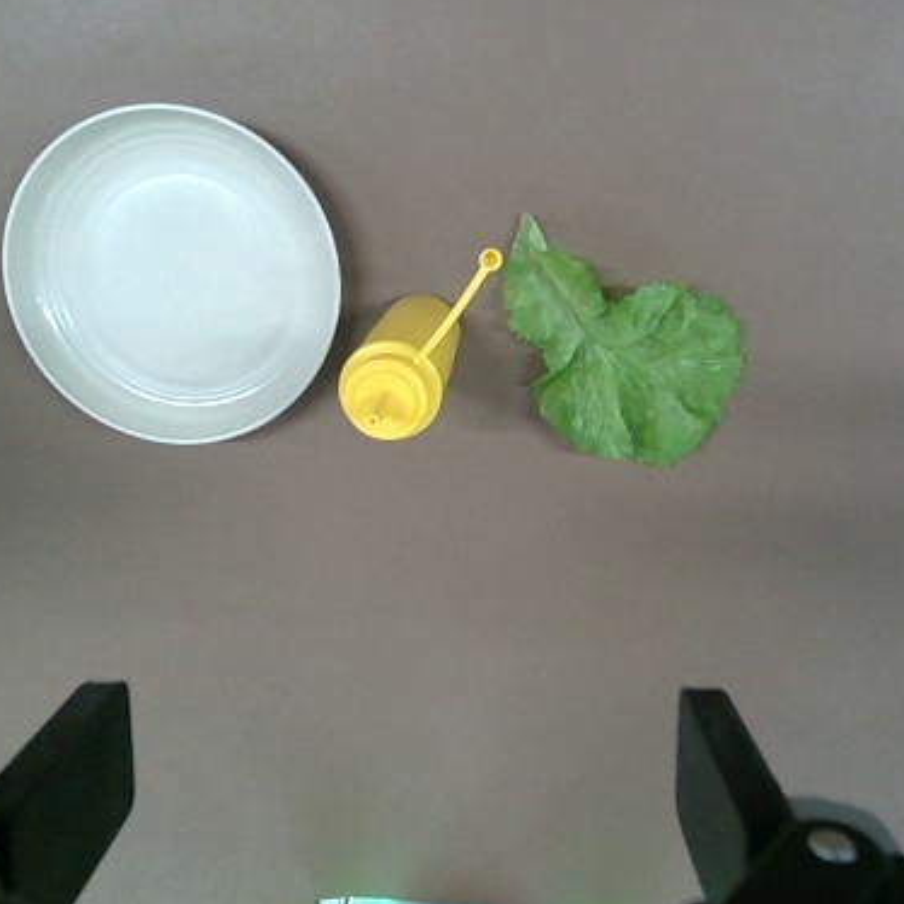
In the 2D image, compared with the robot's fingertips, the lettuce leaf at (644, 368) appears higher.
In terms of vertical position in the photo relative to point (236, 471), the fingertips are further down.
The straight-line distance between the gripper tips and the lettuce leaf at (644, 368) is 0.40 m.
